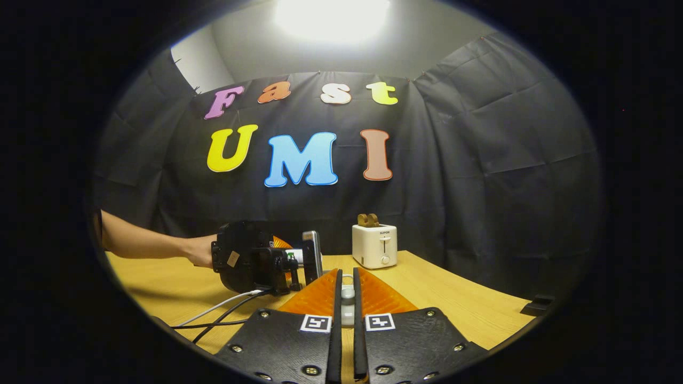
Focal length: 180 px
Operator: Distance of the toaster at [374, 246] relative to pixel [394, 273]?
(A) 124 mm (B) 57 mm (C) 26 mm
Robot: (A) 124 mm
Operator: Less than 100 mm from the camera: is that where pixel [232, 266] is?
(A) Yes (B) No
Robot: (B) No
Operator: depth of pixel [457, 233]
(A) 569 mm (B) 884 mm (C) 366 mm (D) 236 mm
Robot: (A) 569 mm
